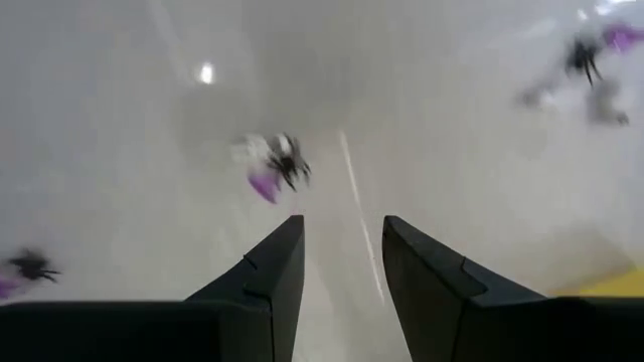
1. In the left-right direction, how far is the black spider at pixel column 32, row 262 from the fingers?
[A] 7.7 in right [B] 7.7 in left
[B] 7.7 in left
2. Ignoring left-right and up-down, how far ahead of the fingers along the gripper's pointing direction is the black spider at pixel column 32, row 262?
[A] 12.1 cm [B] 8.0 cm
[B] 8.0 cm
